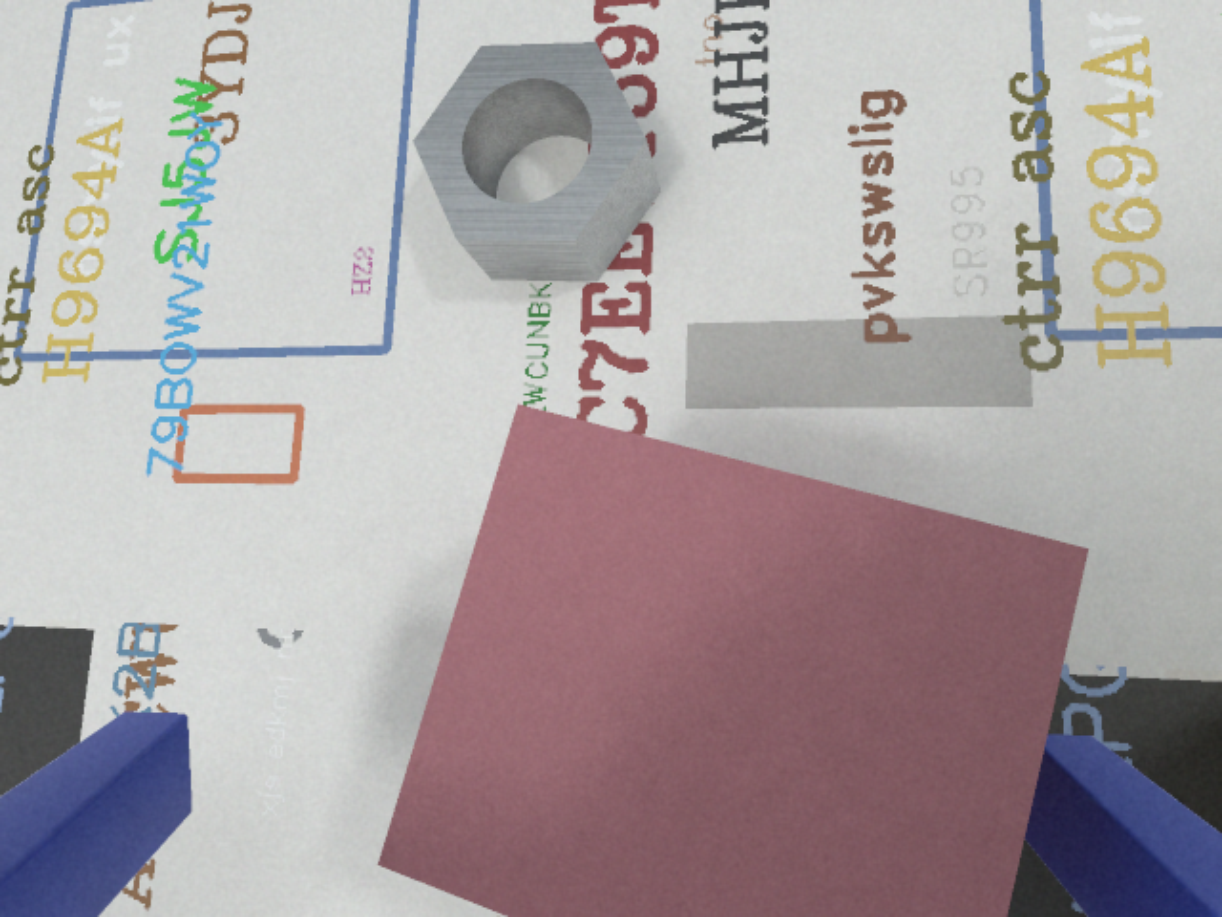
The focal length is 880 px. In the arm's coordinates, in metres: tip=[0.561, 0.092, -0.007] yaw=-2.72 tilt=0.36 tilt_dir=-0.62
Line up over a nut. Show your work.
Nut: pixel (516, 117)
Going straight down, the gripper lands at: (652, 730)
Error right in the image ≈ -0.023 m
Error up in the image ≈ 0.097 m
Image right, in the arm's axes = (cos(yaw), sin(yaw)) = (cos(-2.72), sin(-2.72)) = (-0.912, -0.409)
Image up, in the arm's axes = (-sin(yaw), cos(yaw)) = (0.409, -0.912)
Move = error right × image right + error up × image up = -0.023 × (-0.912, -0.409) + 0.097 × (0.409, -0.912) = (0.061, -0.079) m
Goal = tip + move = (0.561, 0.092) + (0.061, -0.079) = (0.622, 0.013) m
Distance to move = √(0.061² + (-0.079)²) = 0.100 m
Lined up before moving (within 0.02 m)? 0.100 ≥ 0.02, so no
